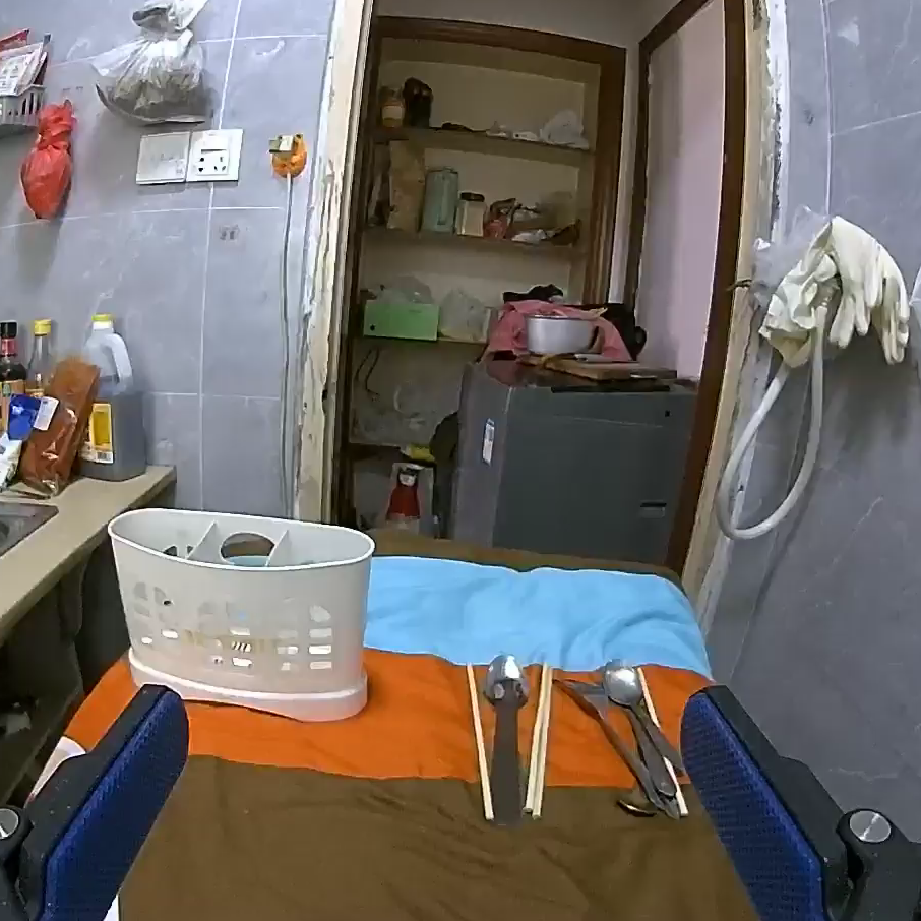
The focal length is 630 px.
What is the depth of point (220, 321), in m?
0.89
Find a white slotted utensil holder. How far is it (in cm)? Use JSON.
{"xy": [243, 616], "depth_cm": 38.8}
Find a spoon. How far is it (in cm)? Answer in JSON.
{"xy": [504, 738], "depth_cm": 42.4}
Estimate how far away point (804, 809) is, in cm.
6.9
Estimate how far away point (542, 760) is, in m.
0.40
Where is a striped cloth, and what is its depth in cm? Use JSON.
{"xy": [426, 880], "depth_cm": 29.6}
